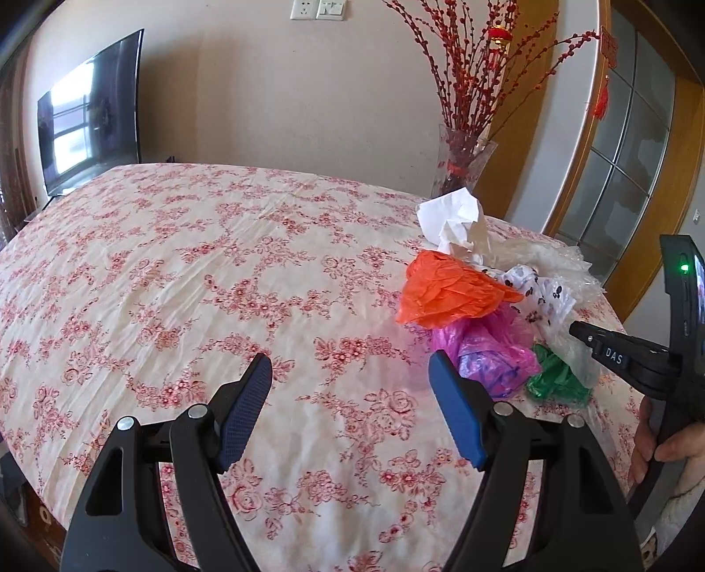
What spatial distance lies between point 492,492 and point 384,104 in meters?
0.90

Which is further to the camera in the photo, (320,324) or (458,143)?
(458,143)

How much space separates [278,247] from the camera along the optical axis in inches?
11.04

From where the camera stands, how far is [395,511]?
11.1 cm

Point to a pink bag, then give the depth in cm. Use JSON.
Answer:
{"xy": [489, 348], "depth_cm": 15.8}

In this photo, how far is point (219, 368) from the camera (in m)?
0.16

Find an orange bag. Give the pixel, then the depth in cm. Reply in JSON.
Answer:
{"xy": [445, 295], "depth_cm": 16.7}

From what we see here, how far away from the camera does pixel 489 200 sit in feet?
2.71

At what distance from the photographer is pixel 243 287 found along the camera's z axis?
22.7 centimetres

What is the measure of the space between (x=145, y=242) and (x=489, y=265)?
408 millimetres

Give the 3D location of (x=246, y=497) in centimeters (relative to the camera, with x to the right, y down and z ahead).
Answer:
(-5.6, 11.4, 10.4)

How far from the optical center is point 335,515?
0.348 ft

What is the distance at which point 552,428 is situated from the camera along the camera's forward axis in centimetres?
6.2

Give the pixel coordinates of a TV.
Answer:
[88,115]

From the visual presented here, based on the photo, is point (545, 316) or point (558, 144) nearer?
point (545, 316)

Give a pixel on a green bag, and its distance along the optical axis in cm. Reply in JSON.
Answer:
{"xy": [555, 379], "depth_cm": 17.2}

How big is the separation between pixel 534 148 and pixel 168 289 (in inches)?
40.67

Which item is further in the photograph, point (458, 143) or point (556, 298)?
point (458, 143)

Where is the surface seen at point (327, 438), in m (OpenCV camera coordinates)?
(-0.015, 0.090, 0.143)

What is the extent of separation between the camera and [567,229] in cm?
110.8

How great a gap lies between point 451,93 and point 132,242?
606mm

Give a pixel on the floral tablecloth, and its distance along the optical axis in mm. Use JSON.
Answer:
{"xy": [176, 273], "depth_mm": 223}
